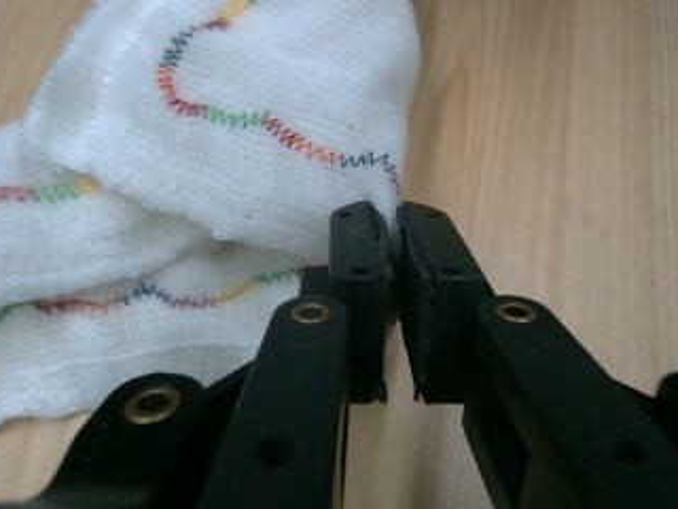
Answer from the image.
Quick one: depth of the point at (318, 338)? About 6.7 cm
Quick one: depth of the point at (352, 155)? About 9.6 cm
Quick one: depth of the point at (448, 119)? About 15.5 cm
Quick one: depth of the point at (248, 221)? About 9.5 cm
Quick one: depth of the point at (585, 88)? About 15.9 cm
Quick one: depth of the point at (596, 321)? About 12.5 cm
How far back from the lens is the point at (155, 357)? About 10.8 cm
